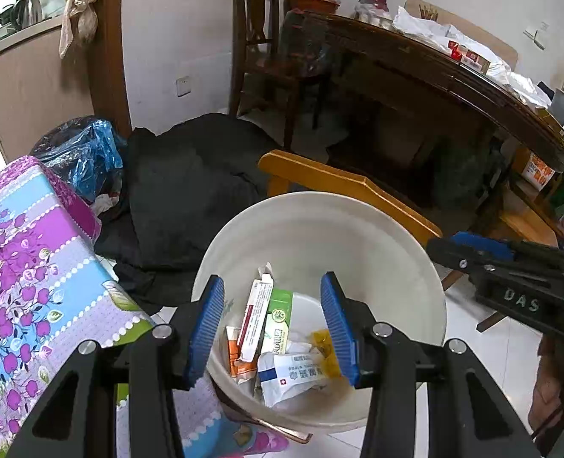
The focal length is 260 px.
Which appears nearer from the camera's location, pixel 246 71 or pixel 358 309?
pixel 358 309

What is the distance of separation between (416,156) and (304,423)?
3.501 ft

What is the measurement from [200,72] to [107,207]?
78.7 centimetres

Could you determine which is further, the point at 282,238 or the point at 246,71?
the point at 246,71

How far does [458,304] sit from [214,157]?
115.9 centimetres

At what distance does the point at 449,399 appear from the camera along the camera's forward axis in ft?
0.164

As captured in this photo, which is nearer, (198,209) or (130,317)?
(130,317)

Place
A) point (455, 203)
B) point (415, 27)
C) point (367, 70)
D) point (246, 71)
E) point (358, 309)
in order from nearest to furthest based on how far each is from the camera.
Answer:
point (358, 309), point (367, 70), point (415, 27), point (455, 203), point (246, 71)

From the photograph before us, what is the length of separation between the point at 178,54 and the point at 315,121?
2.984ft

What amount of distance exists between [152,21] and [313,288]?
108.7cm

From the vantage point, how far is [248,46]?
116.2cm

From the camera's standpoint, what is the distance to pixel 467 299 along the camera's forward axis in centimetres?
88.9

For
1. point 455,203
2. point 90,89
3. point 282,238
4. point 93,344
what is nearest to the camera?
point 93,344

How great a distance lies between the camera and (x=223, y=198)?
2.619 ft

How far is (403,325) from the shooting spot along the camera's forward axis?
28.0cm

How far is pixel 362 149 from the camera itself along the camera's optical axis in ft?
3.740

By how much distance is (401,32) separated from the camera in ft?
2.131

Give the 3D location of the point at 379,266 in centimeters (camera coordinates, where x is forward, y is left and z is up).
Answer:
(32.2, -12.7, -5.0)

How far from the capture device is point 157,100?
3.170 feet

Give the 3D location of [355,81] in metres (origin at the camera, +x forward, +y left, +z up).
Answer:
(0.668, -0.222, 0.435)

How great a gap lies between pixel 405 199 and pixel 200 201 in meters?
0.789

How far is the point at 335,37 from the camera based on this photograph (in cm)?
48.3

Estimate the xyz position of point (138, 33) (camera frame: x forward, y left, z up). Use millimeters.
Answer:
(666, 541, 736)
